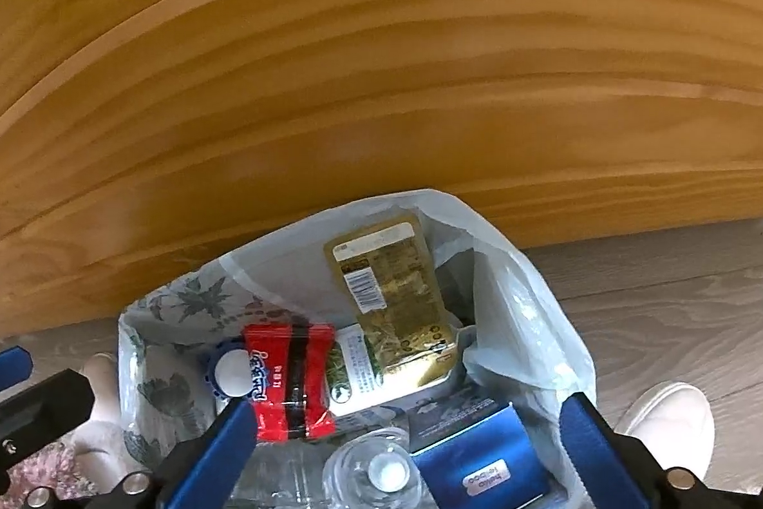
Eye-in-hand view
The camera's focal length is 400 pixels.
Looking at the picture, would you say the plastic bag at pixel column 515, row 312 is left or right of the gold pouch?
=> right
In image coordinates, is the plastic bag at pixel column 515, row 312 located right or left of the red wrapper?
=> right
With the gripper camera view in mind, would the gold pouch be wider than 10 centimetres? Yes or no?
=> no
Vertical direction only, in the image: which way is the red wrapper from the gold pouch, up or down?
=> down
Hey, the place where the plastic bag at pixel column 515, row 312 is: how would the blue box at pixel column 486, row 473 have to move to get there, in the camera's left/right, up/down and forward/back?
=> 1.3 centimetres right, 8.3 centimetres up and 0.5 centimetres forward
